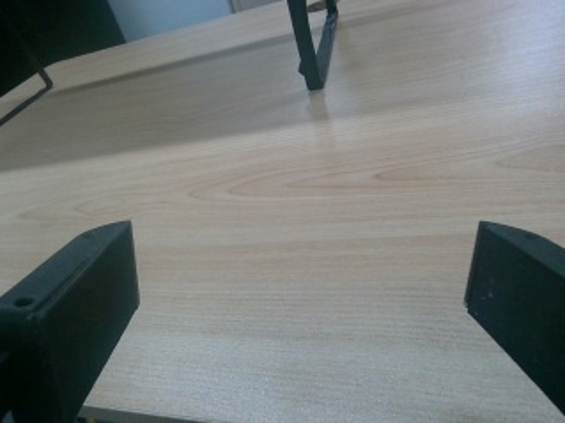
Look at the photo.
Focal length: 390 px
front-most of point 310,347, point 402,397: point 402,397
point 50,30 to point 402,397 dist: 2069 mm
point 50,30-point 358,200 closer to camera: point 358,200
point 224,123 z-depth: 312 mm
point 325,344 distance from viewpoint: 140 mm
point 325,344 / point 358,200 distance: 80 mm
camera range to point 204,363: 147 mm
